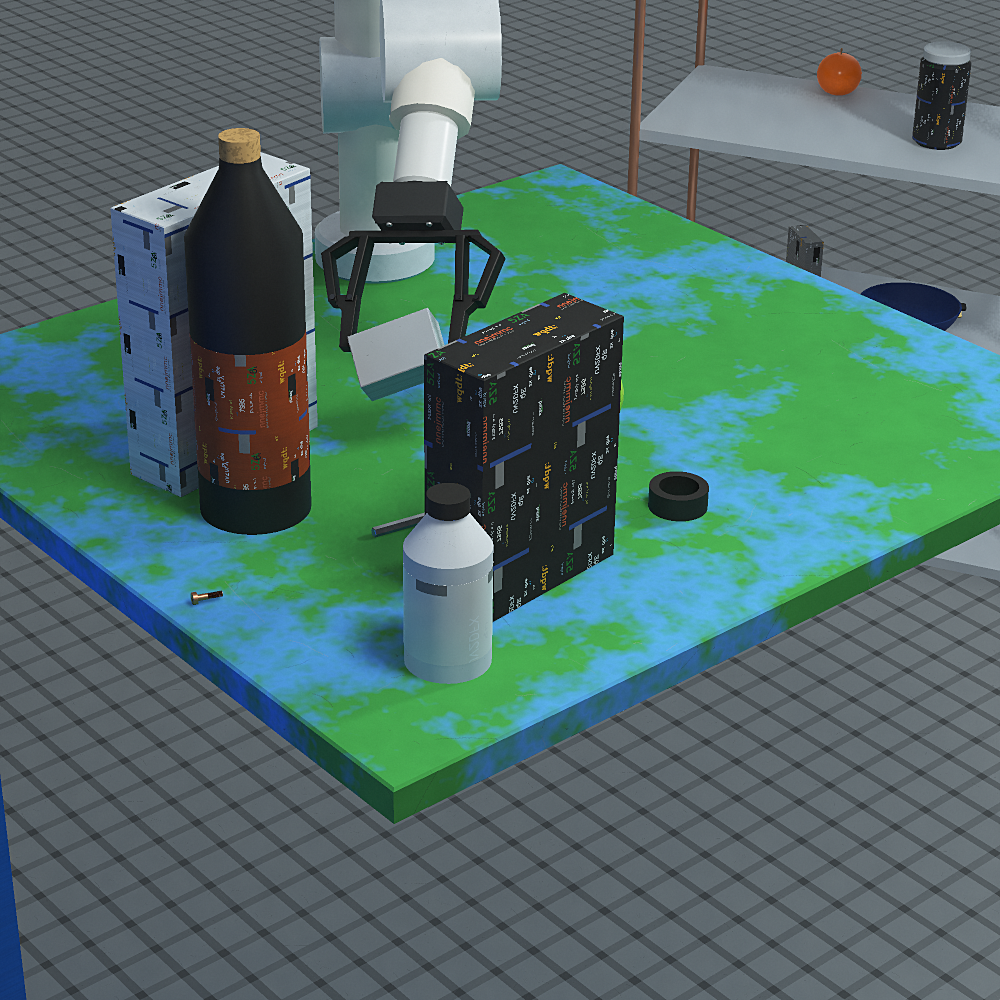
1. At what distance from the camera does the bolt at column 204, row 596 appear, in m?
Approximately 1.69 m
2. How much is the distance from the block at column 394, row 353 to the bolt at column 204, row 596, in m?
Approximately 0.27 m
3. Estimate the real-world distance between the point at column 719, row 69 and the bottle at column 248, row 347. (Unit: m)
Approximately 2.10 m
4. How far does the camera sit from the block at column 394, row 353, in m?
Approximately 1.82 m
5. Give me the depth of the bottle at column 248, row 347. (Unit: m)
Approximately 1.70 m
6. At what distance from the camera does the point at column 561, row 496 appear, in m?
Approximately 1.68 m
7. the point at column 441, row 595 or the point at column 719, row 69 nearer to camera
The point at column 441, row 595
8. I want to know how far the point at column 231, row 518 is from the camera. (Unit: m)
Approximately 1.78 m
